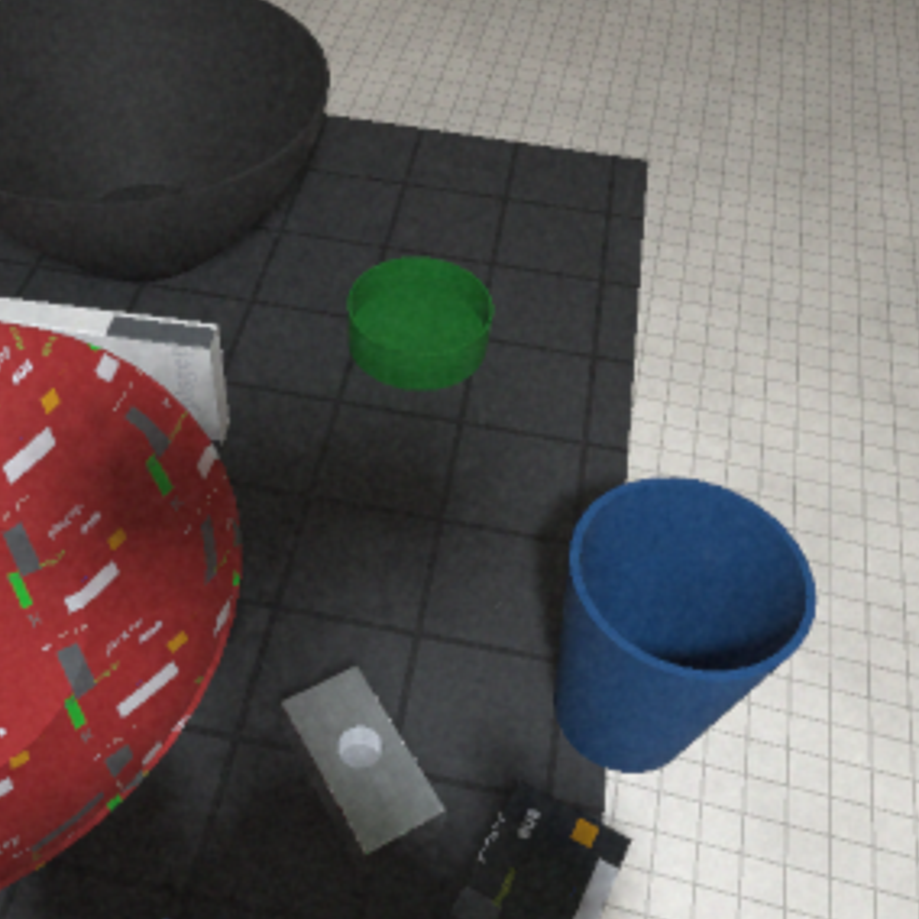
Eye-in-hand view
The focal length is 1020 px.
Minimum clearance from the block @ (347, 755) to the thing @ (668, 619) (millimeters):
57 mm
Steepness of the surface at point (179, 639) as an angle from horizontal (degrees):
42°
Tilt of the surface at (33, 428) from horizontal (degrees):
39°
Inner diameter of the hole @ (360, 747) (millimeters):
15 mm
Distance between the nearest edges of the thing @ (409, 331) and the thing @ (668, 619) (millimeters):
147 mm
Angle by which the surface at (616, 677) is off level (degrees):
83°
